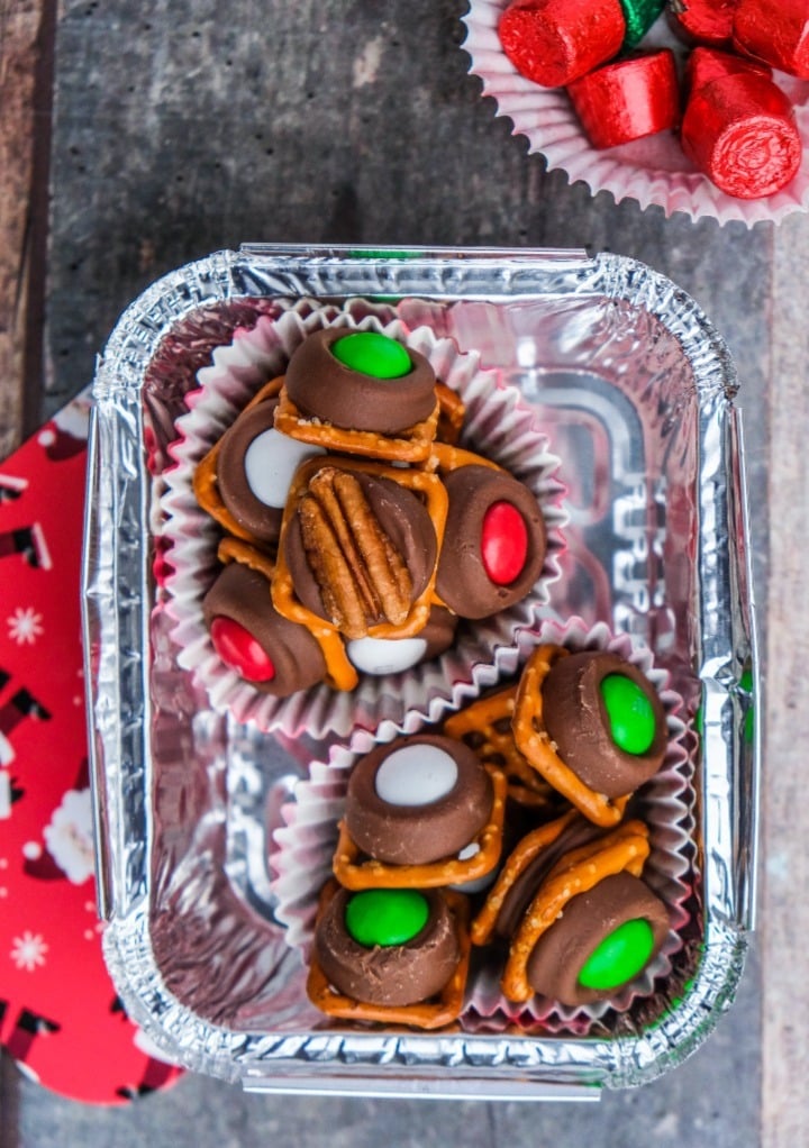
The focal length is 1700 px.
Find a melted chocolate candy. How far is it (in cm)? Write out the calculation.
Location: (392, 524)
Opposite edges: (291, 577), (428, 515)
Span in pixels = sqrt((428 - 291)**2 + (577 - 515)**2) = 150 px
True span ~ 2.3 cm
Distance = focal length * true span / span in pixels = 1700 * 2.3 / 150 = 26.1 cm
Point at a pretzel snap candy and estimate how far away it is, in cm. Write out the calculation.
Location: (360, 548)
Opposite edges: (341, 632), (378, 463)
Span in pixels = sqrt((378 - 341)**2 + (632 - 463)**2) = 173 px
True span ~ 2.7 cm
Distance = focal length * true span / span in pixels = 1700 * 2.7 / 173 = 26.5 cm
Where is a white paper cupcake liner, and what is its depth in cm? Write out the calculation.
Location: (202, 535)
Opposite edges: (339, 735), (354, 304)
Span in pixels = sqrt((354 - 339)**2 + (735 - 304)**2) = 431 px
True span ~ 7.4 cm
Distance = focal length * true span / span in pixels = 1700 * 7.4 / 431 = 29.2 cm
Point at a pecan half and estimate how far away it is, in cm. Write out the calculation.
Location: (352, 556)
Opposite edges: (319, 471), (376, 622)
Span in pixels = sqrt((376 - 319)**2 + (622 - 471)**2) = 161 px
True span ~ 2.5 cm
Distance = focal length * true span / span in pixels = 1700 * 2.5 / 161 = 26.4 cm
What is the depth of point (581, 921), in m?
0.27
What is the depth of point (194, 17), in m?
0.31
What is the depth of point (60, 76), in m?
0.32
